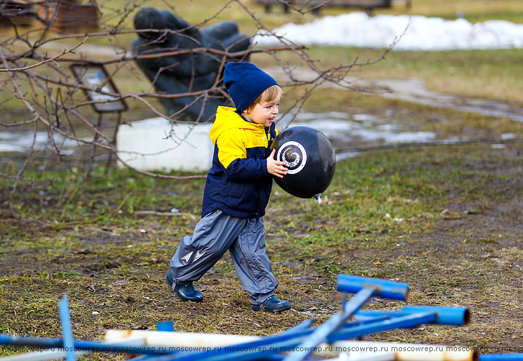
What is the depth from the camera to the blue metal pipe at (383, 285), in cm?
475.8
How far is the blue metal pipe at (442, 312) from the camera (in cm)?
455.1
